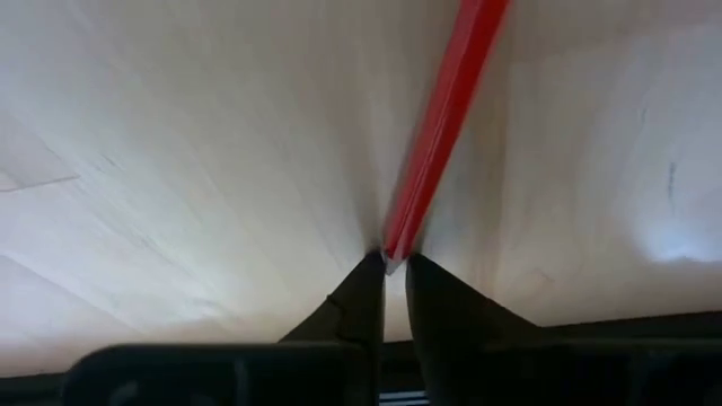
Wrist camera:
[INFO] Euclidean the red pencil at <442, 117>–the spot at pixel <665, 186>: 0.059 m.
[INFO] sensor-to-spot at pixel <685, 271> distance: 0.107 m.
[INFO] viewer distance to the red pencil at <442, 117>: 0.072 m.
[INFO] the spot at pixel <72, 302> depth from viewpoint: 0.136 m.
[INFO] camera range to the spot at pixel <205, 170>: 0.088 m.
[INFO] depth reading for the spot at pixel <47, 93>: 0.075 m.
